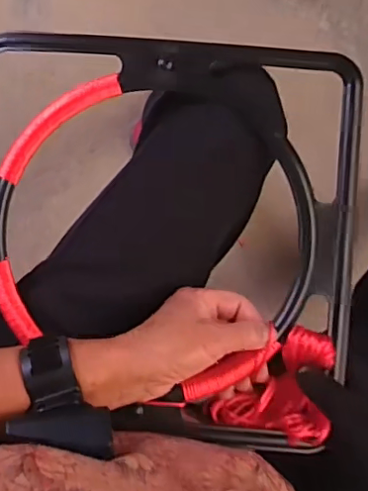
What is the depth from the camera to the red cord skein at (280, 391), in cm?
43.7
